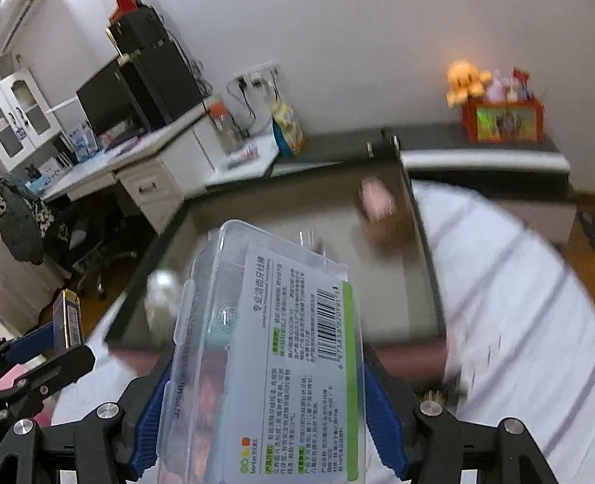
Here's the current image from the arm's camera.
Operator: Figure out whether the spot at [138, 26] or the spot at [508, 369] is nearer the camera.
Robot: the spot at [508, 369]
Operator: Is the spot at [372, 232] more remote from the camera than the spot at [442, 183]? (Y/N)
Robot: N
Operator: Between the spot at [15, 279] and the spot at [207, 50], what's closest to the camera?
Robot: the spot at [207, 50]
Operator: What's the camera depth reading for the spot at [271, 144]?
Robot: 136.3 cm
